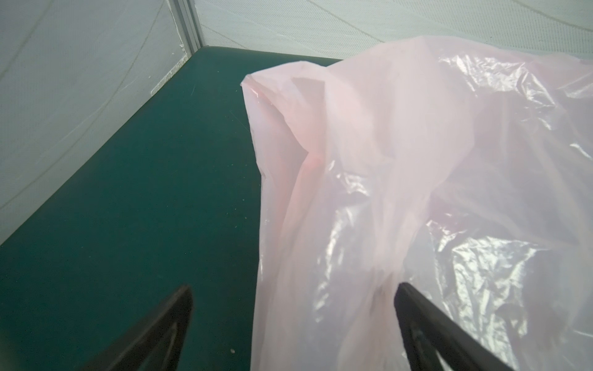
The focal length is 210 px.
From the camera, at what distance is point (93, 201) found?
0.194 metres

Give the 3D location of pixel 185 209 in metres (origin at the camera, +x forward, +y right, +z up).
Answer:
(0.188, -0.098, -0.024)

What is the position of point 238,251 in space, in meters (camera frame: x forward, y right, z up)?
(0.165, -0.044, -0.052)

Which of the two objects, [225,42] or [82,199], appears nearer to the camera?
[82,199]

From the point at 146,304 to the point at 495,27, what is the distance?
510mm

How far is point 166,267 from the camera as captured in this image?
6.26 inches

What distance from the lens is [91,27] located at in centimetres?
25.5

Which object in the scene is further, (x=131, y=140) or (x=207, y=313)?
(x=131, y=140)

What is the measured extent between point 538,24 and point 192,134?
0.485 metres

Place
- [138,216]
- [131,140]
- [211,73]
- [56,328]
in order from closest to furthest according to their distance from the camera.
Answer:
[56,328]
[138,216]
[131,140]
[211,73]

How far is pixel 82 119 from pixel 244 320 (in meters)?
0.306

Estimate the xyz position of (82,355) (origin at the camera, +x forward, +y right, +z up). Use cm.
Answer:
(13.0, -13.3, -10.2)

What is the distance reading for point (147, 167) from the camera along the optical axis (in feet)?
0.714

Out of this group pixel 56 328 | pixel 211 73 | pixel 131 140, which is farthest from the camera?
pixel 211 73

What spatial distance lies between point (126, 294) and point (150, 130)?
0.585ft

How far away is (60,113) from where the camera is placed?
238 mm

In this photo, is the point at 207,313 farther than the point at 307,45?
No

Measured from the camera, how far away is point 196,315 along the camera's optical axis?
14.2cm

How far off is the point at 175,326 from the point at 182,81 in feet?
1.120

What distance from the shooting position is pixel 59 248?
16.9 centimetres

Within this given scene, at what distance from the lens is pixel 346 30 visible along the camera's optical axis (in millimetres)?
334

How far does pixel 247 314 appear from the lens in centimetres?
14.1

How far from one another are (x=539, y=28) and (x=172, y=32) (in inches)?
22.24
